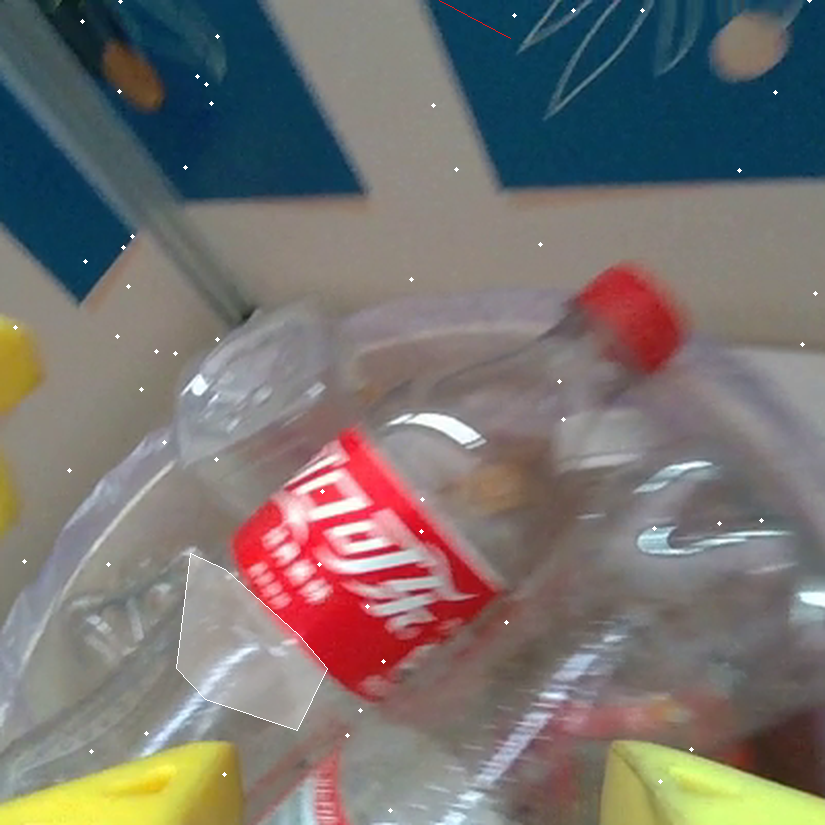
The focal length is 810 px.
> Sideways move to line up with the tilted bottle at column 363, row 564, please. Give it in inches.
0.5 to the left
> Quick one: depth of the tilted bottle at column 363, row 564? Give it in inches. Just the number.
7.6
